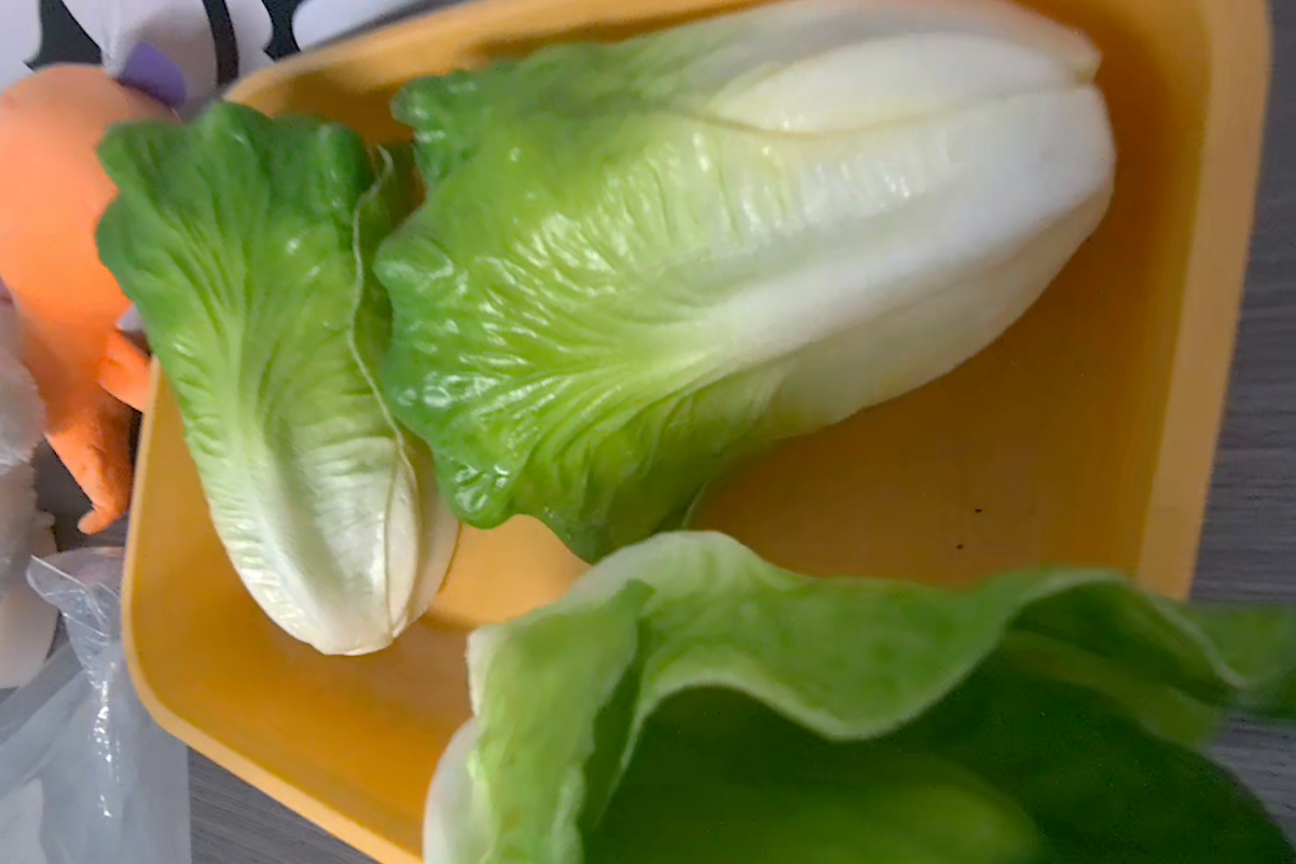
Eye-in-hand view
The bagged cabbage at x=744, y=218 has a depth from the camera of 15 centimeters.
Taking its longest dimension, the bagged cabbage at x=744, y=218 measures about 17 centimeters.
